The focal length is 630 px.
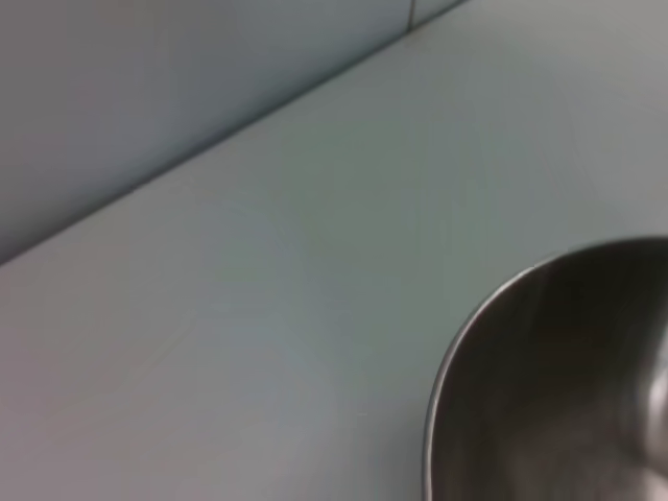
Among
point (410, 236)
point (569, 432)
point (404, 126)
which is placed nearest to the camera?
point (569, 432)

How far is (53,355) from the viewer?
32.0cm

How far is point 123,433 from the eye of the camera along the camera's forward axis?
29.2 cm

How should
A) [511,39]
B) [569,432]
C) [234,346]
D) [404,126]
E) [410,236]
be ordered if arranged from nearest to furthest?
[569,432] < [234,346] < [410,236] < [404,126] < [511,39]

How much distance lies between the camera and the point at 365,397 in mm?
308

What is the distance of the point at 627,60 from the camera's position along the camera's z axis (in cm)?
52.0

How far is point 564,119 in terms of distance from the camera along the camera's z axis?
0.463 meters

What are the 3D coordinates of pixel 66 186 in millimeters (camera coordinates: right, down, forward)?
(-151, -39, 373)

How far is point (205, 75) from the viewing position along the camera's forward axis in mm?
404

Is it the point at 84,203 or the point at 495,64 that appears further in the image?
the point at 495,64

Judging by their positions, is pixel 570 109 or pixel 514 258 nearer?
pixel 514 258

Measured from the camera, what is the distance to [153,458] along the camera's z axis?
0.285m

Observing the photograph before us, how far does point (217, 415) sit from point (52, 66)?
0.636 feet

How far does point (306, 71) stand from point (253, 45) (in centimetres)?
6.7

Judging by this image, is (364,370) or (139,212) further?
(139,212)

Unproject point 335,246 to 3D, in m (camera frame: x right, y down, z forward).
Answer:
(0.005, -0.004, 0.375)

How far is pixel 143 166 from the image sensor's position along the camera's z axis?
409 millimetres

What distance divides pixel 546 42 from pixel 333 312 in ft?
1.104

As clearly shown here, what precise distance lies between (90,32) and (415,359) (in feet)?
0.775

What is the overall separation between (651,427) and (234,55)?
1.040 feet

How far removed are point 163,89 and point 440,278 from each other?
0.200 m

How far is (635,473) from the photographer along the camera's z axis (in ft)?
0.925

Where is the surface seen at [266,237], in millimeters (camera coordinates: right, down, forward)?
(-36, -9, 379)
